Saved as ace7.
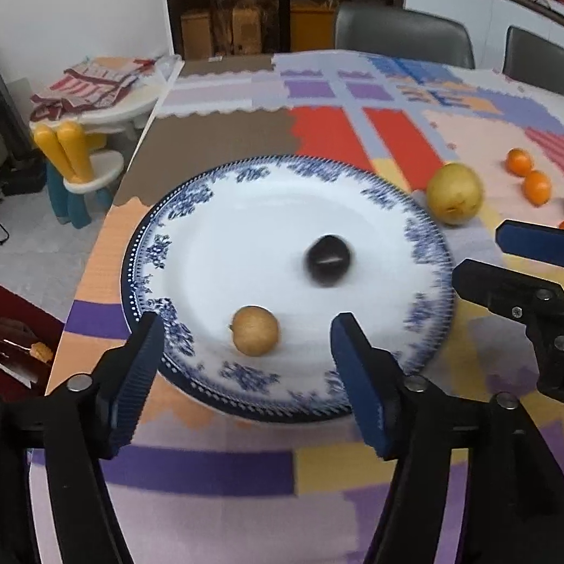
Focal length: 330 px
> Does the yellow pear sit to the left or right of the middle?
right
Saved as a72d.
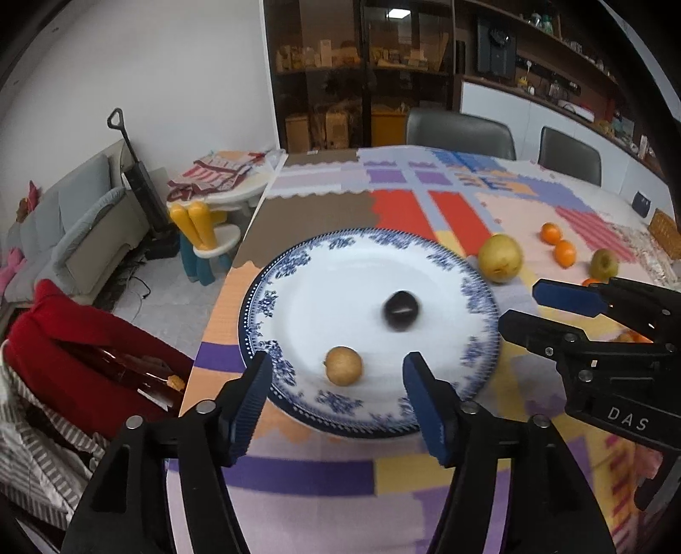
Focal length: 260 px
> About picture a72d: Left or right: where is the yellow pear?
right
